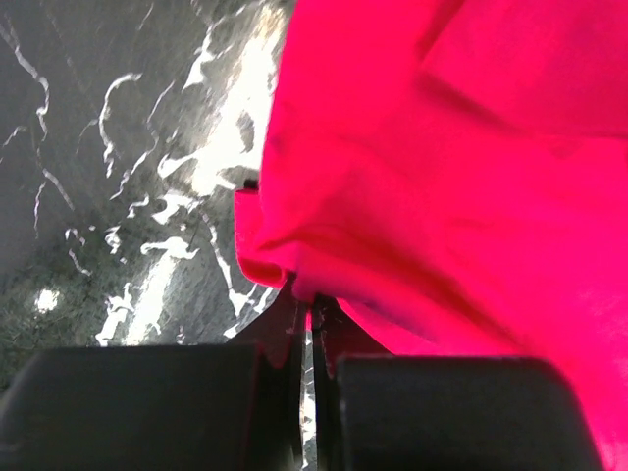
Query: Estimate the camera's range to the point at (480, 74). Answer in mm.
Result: It's about 105 millimetres away.
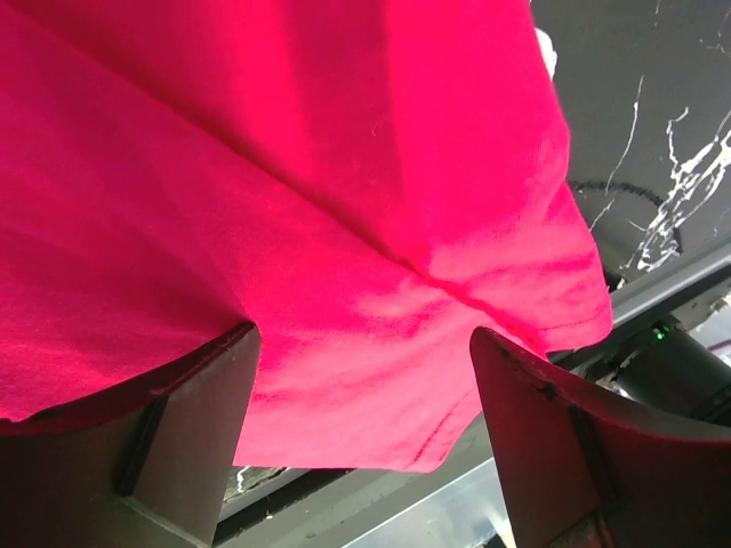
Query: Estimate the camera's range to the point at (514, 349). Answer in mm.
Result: It's about 118 millimetres away.
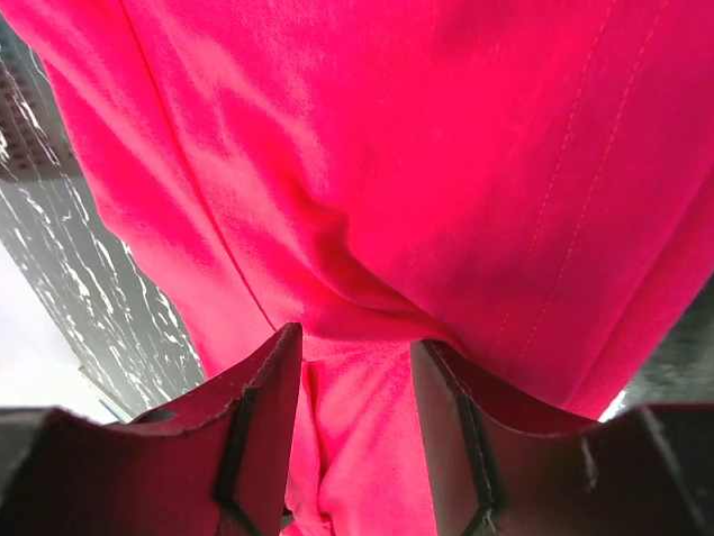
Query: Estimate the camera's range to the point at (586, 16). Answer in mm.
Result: It's about 77 millimetres away.
